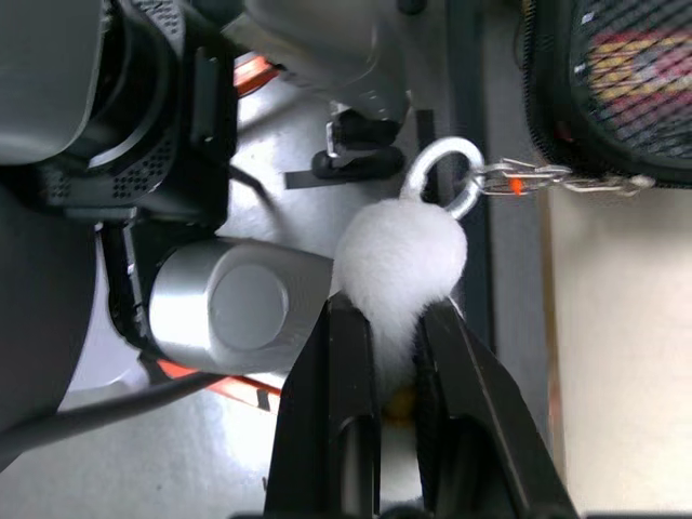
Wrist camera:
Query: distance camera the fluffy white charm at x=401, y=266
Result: Approximately 3.2 inches.
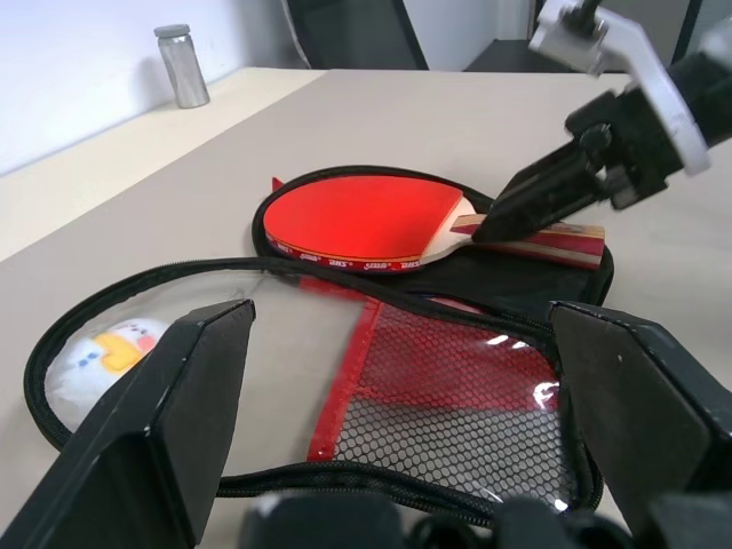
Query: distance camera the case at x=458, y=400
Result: Approximately 8.6 inches.
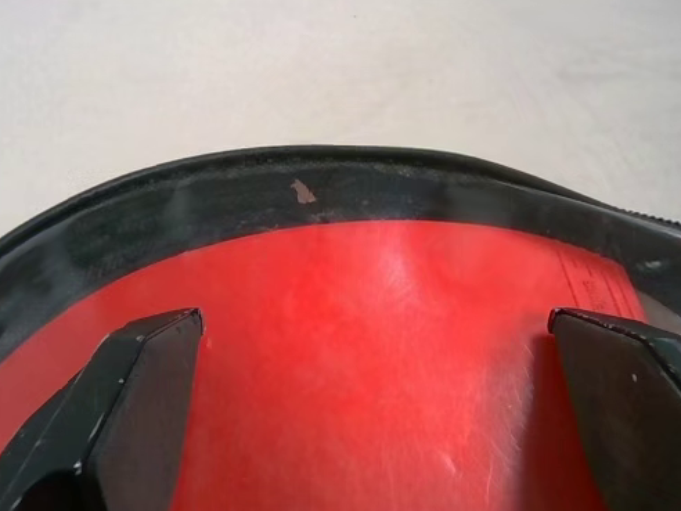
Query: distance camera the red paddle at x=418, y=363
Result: Approximately 4.1 inches.
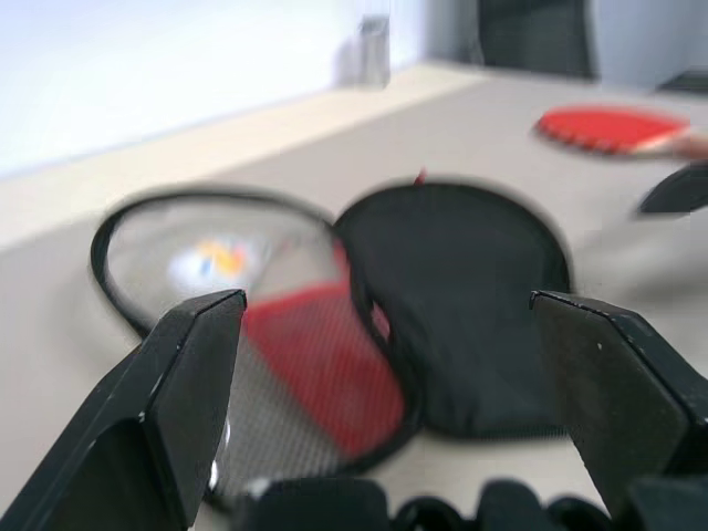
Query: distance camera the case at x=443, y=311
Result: Approximately 11.0 inches.
